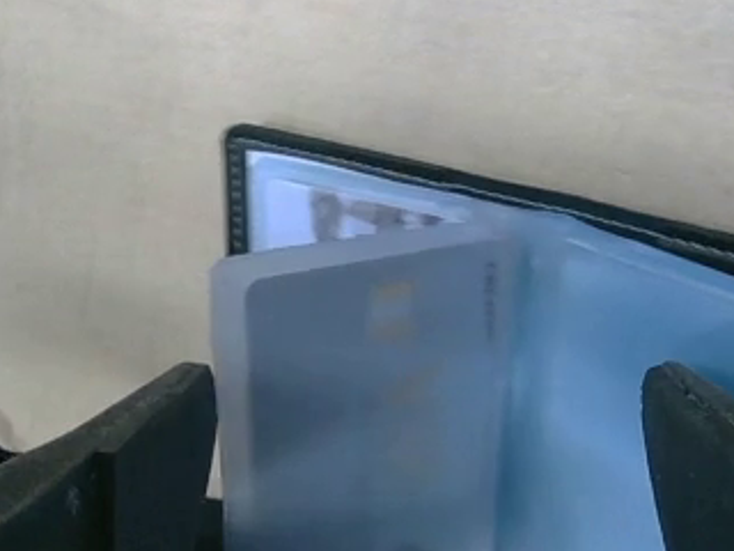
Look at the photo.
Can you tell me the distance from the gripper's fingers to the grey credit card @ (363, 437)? It's 2.0cm.
